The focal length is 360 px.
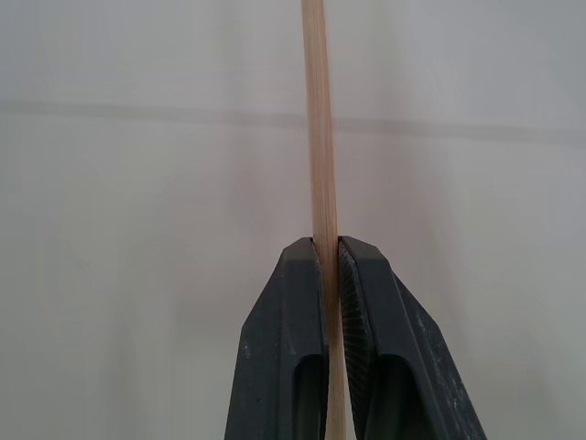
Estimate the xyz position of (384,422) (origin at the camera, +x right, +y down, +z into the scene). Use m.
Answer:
(0.016, 0.036, 0.065)

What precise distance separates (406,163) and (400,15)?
83mm

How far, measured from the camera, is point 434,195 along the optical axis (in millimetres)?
145

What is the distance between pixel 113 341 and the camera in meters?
0.125

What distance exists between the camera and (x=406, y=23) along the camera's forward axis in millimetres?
176

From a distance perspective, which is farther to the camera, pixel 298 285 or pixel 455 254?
pixel 455 254

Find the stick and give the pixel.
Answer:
(319, 165)

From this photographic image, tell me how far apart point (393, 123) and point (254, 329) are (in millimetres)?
121

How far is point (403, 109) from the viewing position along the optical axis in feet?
0.522

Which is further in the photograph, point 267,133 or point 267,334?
point 267,133

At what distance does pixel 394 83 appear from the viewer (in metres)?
0.164

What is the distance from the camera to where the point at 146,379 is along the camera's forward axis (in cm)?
12.0

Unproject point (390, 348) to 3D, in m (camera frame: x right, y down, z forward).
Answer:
(0.016, 0.021, 0.060)

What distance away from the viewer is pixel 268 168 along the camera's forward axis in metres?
0.145

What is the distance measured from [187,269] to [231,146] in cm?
5.4

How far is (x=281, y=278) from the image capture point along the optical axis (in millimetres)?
74
